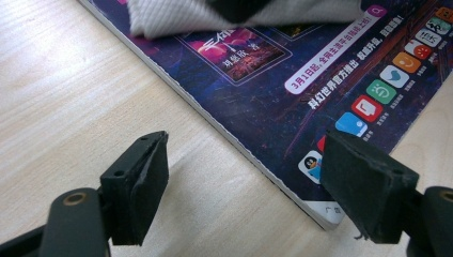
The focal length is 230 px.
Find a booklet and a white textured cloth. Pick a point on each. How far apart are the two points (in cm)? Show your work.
Booklet: at (286, 82), depth ≈ 12.7 cm
White textured cloth: at (160, 17), depth ≈ 13.1 cm
Gap in the image plane ≈ 8.0 cm
Depth gap = 13.1 - 12.7 = 0.4 cm
Total distance = √(gap in the image plane² + depth gap²) = √(8.0² + 0.4²) = 8.0 cm
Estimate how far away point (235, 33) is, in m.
0.144
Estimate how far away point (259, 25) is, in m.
0.146
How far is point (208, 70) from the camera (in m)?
0.130
